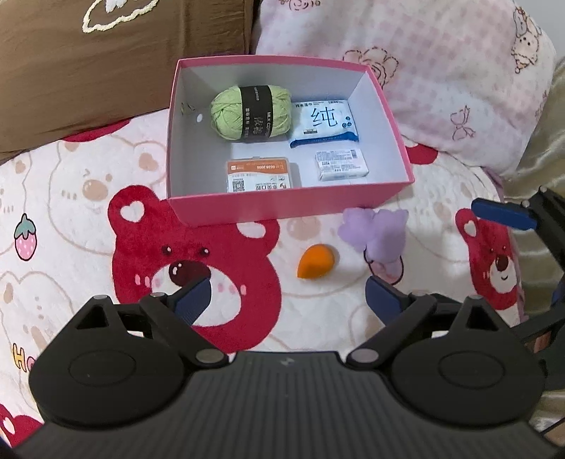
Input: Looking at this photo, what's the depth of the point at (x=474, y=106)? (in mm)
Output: 364
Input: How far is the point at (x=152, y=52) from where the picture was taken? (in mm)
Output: 276
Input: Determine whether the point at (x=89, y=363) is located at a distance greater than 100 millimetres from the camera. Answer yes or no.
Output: no
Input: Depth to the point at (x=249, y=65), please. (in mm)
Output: 313
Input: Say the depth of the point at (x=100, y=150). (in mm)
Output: 325
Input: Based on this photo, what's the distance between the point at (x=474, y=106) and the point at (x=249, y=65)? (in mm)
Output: 402
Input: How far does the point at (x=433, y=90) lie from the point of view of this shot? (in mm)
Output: 366
